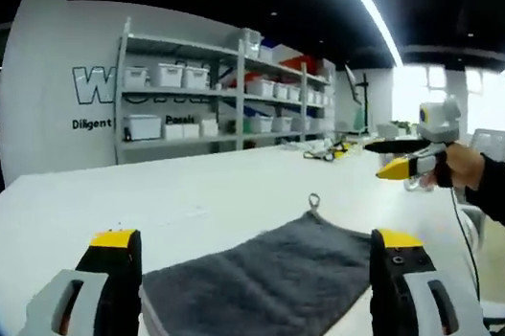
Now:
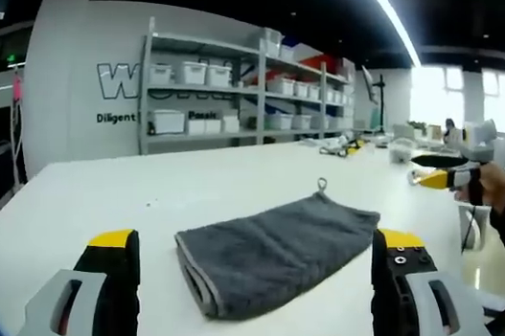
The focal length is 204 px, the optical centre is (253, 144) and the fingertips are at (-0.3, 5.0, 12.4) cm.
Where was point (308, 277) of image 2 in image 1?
out of view
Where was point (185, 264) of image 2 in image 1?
[150, 321]
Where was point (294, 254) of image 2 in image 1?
[287, 304]
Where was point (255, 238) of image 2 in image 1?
[234, 283]
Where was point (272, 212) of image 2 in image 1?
[254, 242]
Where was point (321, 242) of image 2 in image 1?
[320, 284]
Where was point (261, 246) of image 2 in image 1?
[242, 294]
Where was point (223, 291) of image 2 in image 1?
out of view
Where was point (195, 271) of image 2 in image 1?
[161, 335]
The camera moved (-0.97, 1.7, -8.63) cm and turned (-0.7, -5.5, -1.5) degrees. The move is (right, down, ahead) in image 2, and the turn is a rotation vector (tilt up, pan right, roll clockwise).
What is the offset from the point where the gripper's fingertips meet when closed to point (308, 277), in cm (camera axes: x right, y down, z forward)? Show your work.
Match in image 1: out of view, so can't triangulate
Depth ~ 20.6 cm
Right of the camera ~ 6.7 cm
Down from the camera ~ 16.4 cm
From the fingertips = (right, down, depth) - fingertips = (6.7, 16.4, 20.6) - (-0.3, 5.0, 12.4) = (7.0, 11.4, 8.2) cm
Is that point where the fingertips would close? no
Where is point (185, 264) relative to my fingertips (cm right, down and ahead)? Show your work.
Match in image 1: (150, 321)
Lens distortion: too large to triangulate
Depth ~ 23.0 cm
Right of the camera ~ -9.3 cm
Down from the camera ~ 16.4 cm
From the fingertips = (right, down, depth) - fingertips = (-9.3, 16.4, 23.0) - (-0.3, 5.0, 12.4) = (-9.0, 11.4, 10.6) cm
Is that point where the fingertips would close? no
